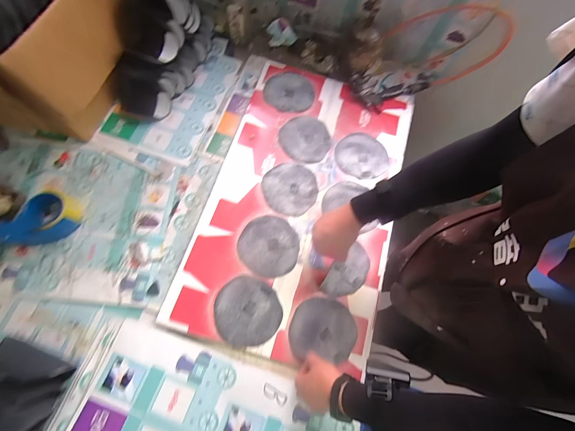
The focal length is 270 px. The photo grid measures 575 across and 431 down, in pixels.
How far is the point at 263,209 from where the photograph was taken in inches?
26.69

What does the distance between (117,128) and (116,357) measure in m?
0.592

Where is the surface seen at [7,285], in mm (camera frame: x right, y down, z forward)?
(-629, 158, 601)

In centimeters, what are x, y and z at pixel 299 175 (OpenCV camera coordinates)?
(3.2, -10.9, 72.8)

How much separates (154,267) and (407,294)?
581 mm

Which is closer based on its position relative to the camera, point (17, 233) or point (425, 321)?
point (425, 321)

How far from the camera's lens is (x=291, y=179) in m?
0.720

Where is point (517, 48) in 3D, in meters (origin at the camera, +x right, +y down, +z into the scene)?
(0.684, -0.497, 0.794)

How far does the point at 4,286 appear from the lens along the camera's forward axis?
0.599 meters

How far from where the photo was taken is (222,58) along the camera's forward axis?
2.828 ft

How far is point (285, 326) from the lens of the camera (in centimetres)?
59.8

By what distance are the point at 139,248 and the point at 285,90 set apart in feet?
2.000

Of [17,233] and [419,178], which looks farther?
[17,233]

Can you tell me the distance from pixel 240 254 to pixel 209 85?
0.543 meters

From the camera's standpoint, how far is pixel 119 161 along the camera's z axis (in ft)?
2.352

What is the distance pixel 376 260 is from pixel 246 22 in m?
0.816

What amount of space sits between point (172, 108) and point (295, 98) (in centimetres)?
35.9

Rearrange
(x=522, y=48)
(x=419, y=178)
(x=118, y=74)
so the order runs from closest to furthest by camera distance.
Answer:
(x=419, y=178), (x=118, y=74), (x=522, y=48)

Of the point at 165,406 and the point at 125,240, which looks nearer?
the point at 165,406

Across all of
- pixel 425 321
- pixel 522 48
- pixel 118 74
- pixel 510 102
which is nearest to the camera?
pixel 425 321

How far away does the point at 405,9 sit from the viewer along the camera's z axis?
766 mm

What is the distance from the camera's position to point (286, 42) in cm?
89.1

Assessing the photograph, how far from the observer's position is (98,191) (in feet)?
2.249
